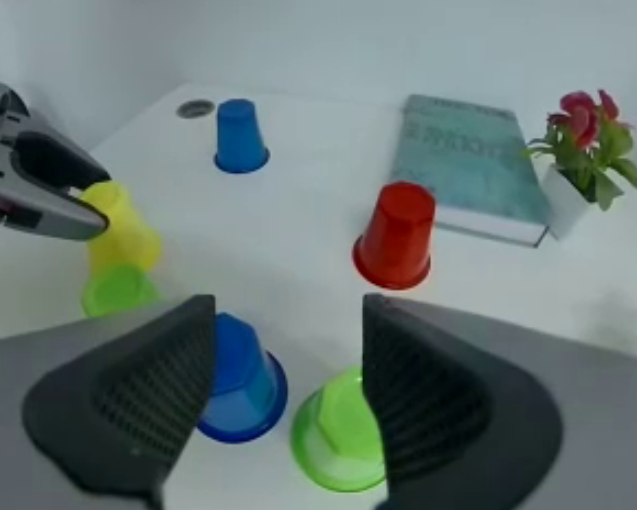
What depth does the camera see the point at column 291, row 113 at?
0.496 m
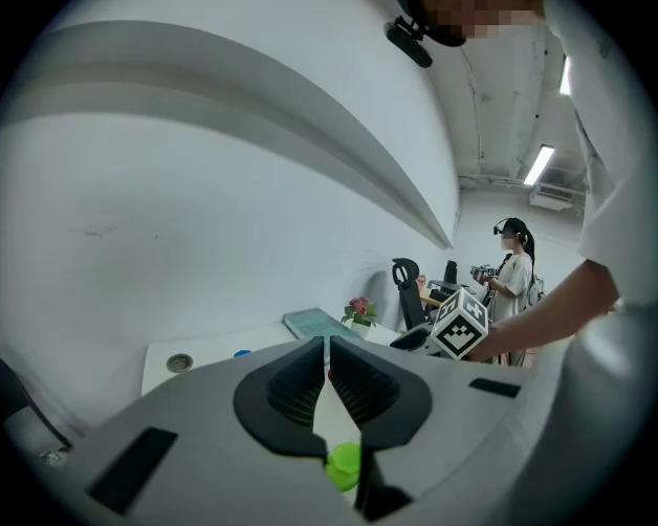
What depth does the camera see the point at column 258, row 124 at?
0.340 m
